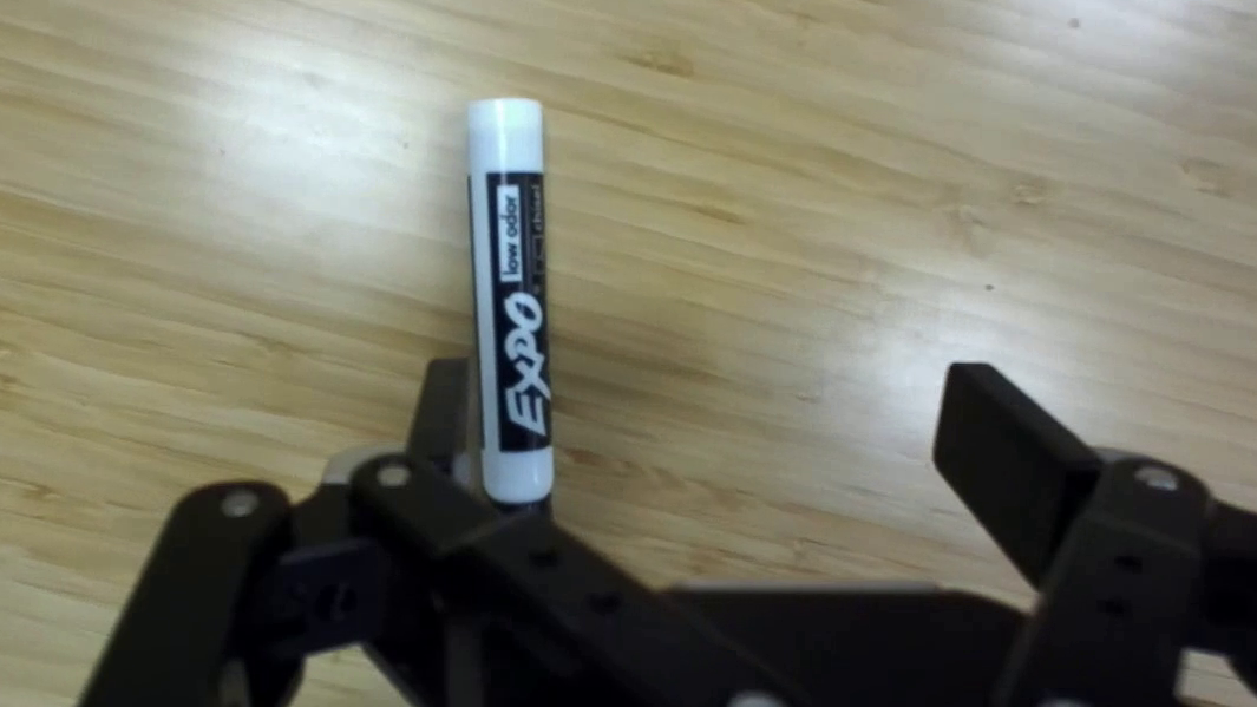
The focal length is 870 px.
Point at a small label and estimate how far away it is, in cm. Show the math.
Position in the image: (518, 230)
Edges: (514, 174), (527, 449)
Span in pixels = sqrt((527 - 514)^2 + (449 - 174)^2) = 275 px
Physical span: about 5.8 cm
Distance = focal length * physical span / span in pixels = 870 * 5.8 / 275 = 18.3 cm
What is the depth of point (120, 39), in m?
0.20
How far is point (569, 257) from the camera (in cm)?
20.6
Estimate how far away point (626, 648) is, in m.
0.08
